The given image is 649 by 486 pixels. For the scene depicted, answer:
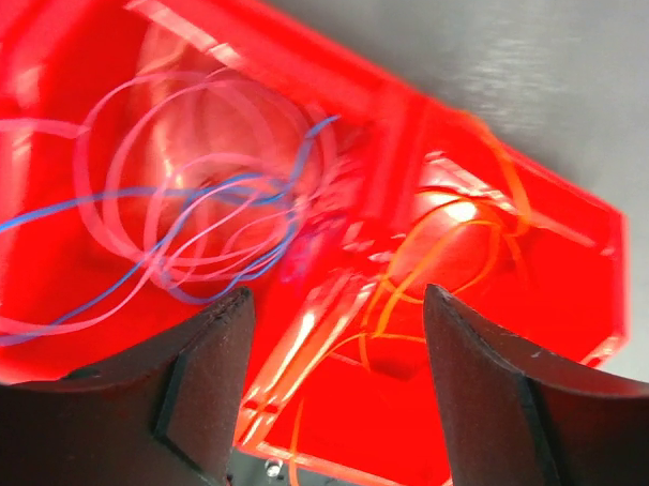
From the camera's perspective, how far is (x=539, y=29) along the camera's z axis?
7.19 inches

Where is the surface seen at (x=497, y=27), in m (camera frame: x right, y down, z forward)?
(0.077, -0.096, 0.182)

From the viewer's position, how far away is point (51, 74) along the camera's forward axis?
0.126m

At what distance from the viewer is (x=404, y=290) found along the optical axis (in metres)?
0.245

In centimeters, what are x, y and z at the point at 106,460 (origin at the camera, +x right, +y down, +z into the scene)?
(-3.2, 3.2, 6.1)

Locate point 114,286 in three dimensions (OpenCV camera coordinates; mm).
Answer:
(-115, 24, 230)

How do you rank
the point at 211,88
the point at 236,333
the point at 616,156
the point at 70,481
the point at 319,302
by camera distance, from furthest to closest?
the point at 616,156 → the point at 211,88 → the point at 319,302 → the point at 236,333 → the point at 70,481

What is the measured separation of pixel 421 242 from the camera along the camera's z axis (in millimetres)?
230

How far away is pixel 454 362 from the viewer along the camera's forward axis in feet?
0.343

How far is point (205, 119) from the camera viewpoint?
0.651 feet

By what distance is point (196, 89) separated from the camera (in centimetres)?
19.2

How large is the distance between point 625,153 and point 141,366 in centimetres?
24.3

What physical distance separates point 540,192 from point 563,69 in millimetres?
64

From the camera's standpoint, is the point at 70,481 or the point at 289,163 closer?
the point at 70,481

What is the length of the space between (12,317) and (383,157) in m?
0.162

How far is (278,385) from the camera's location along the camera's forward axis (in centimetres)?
18.1

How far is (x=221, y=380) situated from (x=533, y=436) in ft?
0.243

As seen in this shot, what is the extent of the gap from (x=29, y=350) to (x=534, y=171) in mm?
231

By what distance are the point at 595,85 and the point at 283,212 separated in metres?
0.165

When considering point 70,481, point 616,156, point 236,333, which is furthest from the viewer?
point 616,156

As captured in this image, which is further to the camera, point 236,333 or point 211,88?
point 211,88

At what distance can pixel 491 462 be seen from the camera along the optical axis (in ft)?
0.264

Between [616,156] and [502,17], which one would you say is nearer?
[502,17]
